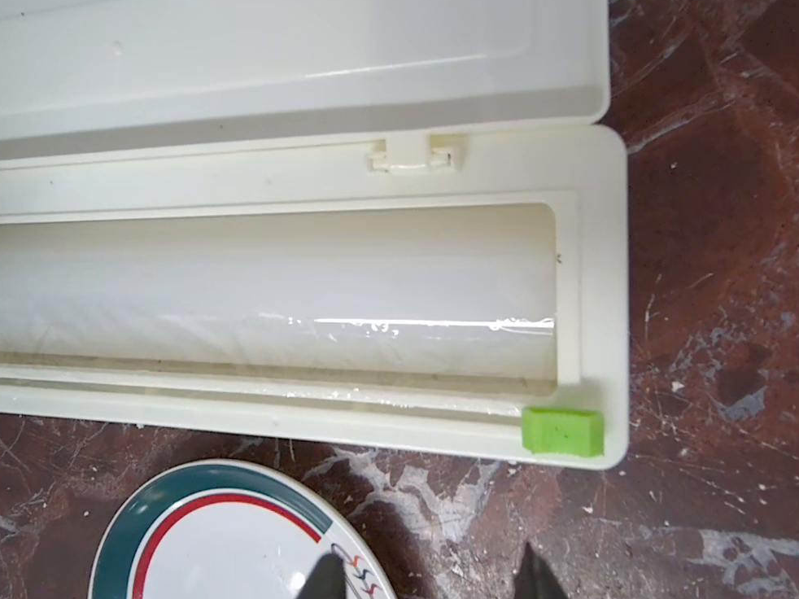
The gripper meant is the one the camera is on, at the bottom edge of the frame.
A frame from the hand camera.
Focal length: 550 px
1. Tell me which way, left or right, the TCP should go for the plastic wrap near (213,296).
left
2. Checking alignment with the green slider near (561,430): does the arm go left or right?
right
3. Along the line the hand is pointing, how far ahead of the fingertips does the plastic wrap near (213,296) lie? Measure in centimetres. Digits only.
10.8
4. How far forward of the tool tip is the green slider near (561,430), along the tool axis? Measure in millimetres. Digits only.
54
